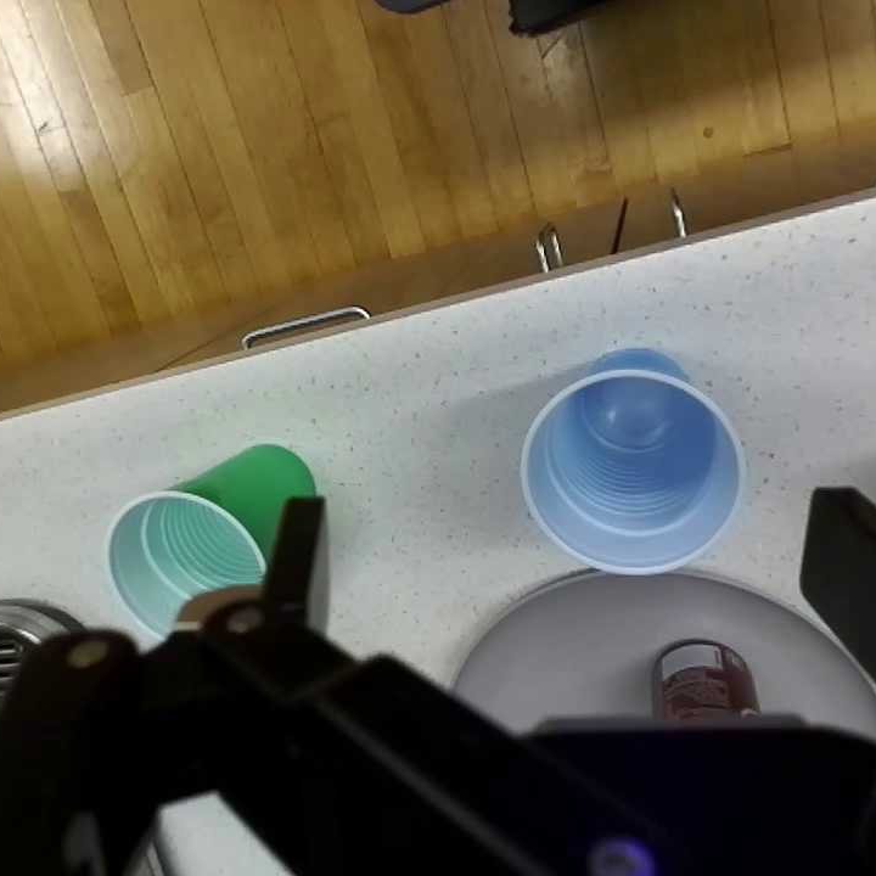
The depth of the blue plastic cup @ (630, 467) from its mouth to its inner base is 118 mm.
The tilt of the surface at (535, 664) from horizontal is 4 degrees.
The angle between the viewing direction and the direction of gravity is 24 degrees.
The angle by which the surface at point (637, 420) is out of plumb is 85 degrees.
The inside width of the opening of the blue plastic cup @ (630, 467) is 83 mm.
